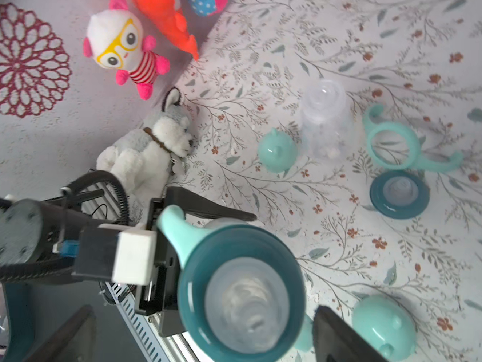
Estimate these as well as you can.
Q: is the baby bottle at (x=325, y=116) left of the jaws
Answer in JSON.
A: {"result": false}
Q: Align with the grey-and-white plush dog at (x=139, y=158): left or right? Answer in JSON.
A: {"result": "left"}
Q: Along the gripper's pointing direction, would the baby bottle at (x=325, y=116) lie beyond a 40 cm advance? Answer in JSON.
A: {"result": false}
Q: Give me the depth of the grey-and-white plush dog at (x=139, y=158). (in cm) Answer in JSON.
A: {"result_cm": 49.6}
